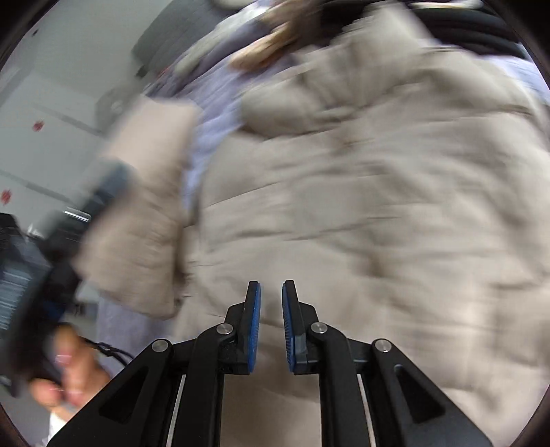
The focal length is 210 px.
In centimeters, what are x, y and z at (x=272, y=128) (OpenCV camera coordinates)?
(0.3, -10.8, 19.5)

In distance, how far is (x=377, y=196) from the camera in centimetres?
12.7

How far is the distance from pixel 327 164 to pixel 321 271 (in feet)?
0.273

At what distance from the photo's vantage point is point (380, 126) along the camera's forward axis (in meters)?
0.133

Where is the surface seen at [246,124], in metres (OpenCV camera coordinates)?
(-0.025, -0.120, 0.207)

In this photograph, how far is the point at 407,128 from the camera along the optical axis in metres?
0.118

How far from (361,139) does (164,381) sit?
18.5cm

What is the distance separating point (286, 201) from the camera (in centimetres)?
17.3

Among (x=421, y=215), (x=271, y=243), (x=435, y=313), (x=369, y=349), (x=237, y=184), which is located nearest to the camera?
(x=369, y=349)

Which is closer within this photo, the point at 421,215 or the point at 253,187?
the point at 421,215

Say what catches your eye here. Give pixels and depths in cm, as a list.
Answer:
- puffy beige jacket (360,206): 13.3 cm

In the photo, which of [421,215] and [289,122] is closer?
[421,215]

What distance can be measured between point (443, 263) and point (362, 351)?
2.95 inches

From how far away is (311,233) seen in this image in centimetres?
15.1

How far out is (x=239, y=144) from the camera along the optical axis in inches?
8.75

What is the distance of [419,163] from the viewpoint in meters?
0.111

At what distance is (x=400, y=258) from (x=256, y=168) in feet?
0.499

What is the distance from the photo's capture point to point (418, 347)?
0.271 ft
